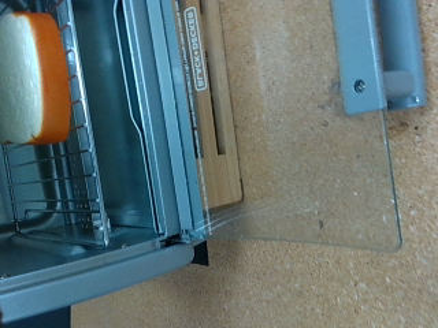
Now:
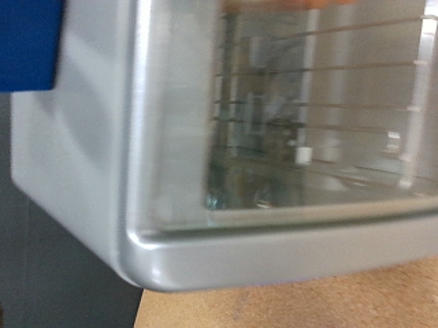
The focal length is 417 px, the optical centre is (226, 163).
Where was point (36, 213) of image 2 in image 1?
out of view
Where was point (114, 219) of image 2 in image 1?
out of view
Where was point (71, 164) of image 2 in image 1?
out of view
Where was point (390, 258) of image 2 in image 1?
[95, 290]
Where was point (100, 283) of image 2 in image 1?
out of view
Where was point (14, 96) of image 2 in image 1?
out of view
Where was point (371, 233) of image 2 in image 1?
[75, 278]
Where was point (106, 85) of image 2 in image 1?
out of view
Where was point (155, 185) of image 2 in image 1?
out of view
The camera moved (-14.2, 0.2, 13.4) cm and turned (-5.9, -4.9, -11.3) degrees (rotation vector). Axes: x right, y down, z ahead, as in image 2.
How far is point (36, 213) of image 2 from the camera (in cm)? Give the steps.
Same point in image 1: out of view, so can't triangulate
Depth ~ 52.4 cm
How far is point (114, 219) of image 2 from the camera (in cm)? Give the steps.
Same point in image 1: out of view, so can't triangulate
Depth ~ 13.8 cm
